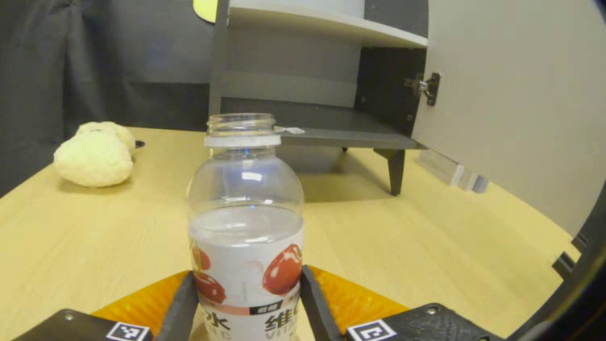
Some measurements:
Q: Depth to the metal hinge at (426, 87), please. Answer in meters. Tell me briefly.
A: Somewhere near 0.394 m.
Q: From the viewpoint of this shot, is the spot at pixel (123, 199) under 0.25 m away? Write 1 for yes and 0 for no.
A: 0
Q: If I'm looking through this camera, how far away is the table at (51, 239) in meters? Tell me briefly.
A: I'd say 0.211 m.
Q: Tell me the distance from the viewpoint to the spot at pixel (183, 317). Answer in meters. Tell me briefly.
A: 0.098 m from the camera.
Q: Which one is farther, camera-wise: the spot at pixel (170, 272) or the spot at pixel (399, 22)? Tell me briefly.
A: Probably the spot at pixel (399, 22).
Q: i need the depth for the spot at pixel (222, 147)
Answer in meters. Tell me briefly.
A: Roughly 0.114 m.
